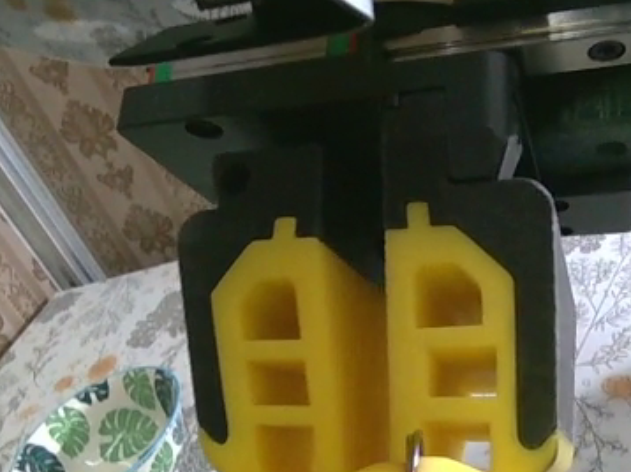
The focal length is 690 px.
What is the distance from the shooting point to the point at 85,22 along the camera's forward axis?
3.57 inches

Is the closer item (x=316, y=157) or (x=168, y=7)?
(x=168, y=7)

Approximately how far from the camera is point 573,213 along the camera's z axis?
0.464 feet

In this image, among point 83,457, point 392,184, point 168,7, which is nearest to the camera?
point 168,7

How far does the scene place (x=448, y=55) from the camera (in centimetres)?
11.0

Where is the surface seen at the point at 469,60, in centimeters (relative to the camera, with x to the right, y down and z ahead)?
(2.5, -2.8, 10.8)

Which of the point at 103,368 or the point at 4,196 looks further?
the point at 4,196

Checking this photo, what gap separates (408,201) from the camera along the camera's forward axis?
0.353 feet

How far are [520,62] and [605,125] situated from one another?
20mm

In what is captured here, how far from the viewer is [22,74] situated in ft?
2.560

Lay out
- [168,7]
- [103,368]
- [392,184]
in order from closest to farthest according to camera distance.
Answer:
[168,7]
[392,184]
[103,368]

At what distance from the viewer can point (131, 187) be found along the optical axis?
0.834 meters

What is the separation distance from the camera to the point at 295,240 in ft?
0.376

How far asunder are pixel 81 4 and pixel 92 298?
29.91 inches

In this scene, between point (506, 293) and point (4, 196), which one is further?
point (4, 196)

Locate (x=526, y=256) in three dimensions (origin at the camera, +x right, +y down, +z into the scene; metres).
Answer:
(0.031, 0.003, 0.100)

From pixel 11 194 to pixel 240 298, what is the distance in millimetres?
790

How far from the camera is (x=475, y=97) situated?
0.348 feet

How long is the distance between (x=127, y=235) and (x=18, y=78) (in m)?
0.212

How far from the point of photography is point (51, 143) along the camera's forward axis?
0.820 metres

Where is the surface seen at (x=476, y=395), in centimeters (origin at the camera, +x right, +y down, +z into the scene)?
(2.6, 2.6, 10.8)

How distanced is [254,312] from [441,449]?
0.126 ft

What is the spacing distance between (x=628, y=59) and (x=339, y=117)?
0.051m
